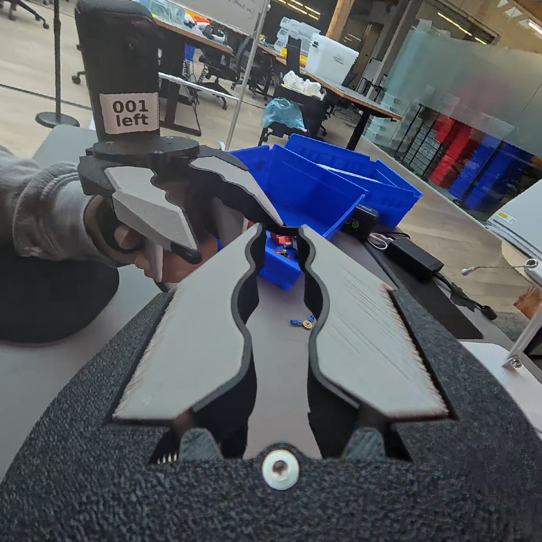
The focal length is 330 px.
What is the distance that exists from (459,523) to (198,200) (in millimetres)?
211

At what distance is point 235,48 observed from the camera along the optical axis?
286.2cm

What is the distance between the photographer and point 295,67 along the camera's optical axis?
3167mm

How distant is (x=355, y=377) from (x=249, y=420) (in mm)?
250

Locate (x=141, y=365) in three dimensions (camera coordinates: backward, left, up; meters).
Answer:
(-0.075, 0.029, -0.021)

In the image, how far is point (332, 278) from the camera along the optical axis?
3.95 inches

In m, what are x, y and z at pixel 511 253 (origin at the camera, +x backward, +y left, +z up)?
(-0.416, -0.319, 0.024)

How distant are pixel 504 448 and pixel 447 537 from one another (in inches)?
0.87

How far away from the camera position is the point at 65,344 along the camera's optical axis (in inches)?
11.64

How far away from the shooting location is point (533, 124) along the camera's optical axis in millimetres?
3490

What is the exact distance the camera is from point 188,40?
8.369 feet

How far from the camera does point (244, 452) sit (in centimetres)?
27.1

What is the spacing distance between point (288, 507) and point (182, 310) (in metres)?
0.054

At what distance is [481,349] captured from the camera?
0.494m

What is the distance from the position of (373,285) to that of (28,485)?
8.7 centimetres

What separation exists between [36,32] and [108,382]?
17.763 feet

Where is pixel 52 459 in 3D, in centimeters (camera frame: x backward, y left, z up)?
(-5.9, 3.8, -3.2)

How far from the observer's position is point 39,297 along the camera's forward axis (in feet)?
0.989
